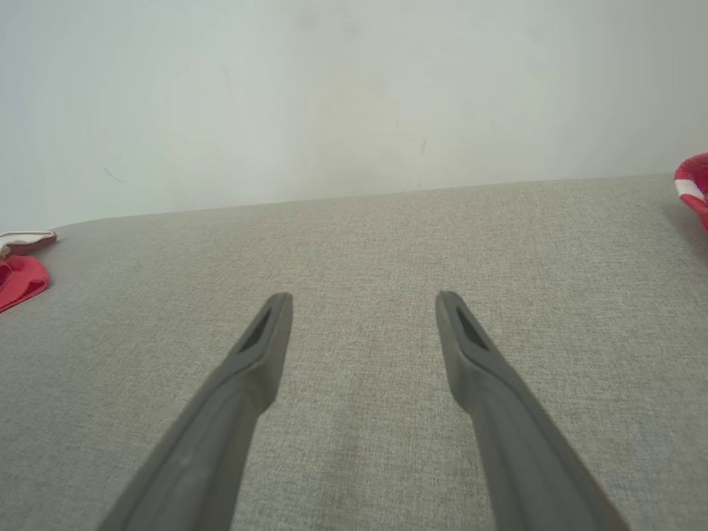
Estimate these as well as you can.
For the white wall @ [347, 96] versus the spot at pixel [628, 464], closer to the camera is the spot at pixel [628, 464].
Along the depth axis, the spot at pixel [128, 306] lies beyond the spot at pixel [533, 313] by 8.7 cm.
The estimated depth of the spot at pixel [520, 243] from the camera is 23.8 cm.
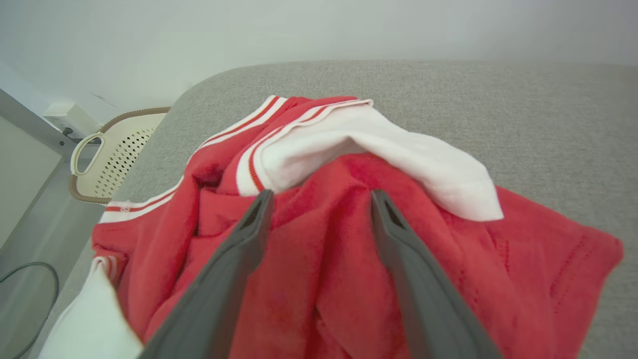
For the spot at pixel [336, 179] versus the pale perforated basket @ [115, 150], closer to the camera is the spot at pixel [336, 179].
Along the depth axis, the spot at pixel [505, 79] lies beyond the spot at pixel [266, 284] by 11.9 cm.
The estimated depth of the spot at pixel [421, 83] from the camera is 21.2 cm.
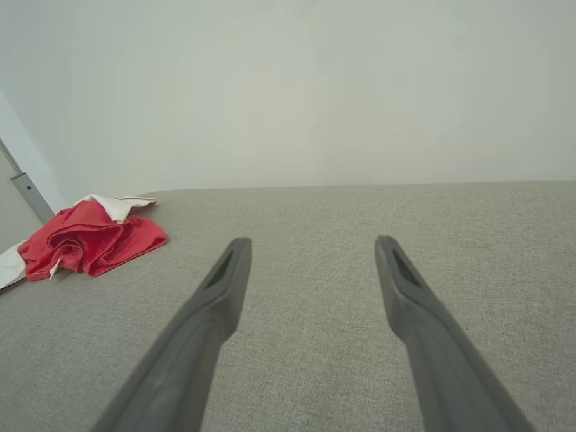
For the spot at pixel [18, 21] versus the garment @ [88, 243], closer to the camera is the garment @ [88, 243].
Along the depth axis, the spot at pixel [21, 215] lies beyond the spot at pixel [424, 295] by 91.5 cm.
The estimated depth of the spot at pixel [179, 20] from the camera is 59.4 cm.
